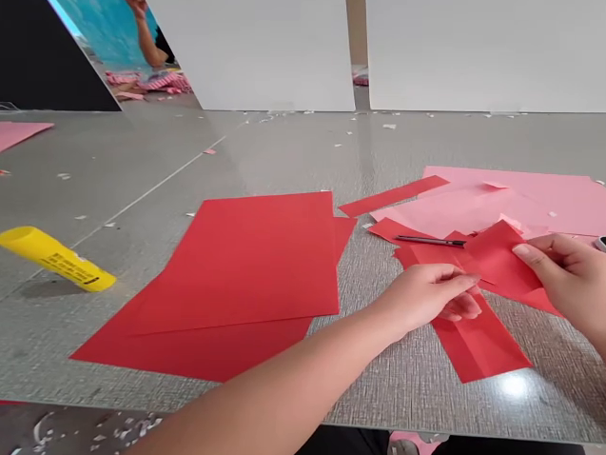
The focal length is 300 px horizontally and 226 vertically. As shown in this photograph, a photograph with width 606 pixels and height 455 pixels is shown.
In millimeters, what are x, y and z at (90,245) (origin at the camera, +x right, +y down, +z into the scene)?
(-283, 36, 507)

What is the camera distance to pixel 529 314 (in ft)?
0.841

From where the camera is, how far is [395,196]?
1.572 ft

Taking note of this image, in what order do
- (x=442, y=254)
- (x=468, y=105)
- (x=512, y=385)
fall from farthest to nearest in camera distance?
(x=468, y=105) → (x=442, y=254) → (x=512, y=385)

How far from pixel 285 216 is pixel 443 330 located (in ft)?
1.031

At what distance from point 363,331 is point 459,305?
10.6 cm

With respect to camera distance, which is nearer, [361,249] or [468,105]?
[361,249]

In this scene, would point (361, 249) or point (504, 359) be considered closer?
point (504, 359)

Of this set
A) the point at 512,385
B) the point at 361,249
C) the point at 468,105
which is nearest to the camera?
the point at 512,385

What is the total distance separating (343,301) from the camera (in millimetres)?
325

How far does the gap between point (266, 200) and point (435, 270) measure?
351 millimetres

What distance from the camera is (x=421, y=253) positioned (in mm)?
354

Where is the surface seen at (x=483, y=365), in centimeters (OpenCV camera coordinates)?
(15.8, 16.5, 22.7)

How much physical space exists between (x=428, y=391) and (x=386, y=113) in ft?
2.938

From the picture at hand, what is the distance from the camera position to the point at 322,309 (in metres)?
0.321

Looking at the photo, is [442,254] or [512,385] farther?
[442,254]

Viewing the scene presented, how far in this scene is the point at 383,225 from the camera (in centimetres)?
41.9

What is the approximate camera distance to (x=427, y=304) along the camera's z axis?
0.222 m

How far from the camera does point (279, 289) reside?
35.5cm

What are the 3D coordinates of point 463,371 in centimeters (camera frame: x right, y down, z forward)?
(13.9, 17.0, 22.9)

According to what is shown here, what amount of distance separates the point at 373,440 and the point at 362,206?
51.2 centimetres

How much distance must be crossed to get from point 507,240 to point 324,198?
1.078 ft

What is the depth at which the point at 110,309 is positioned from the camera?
1.282ft
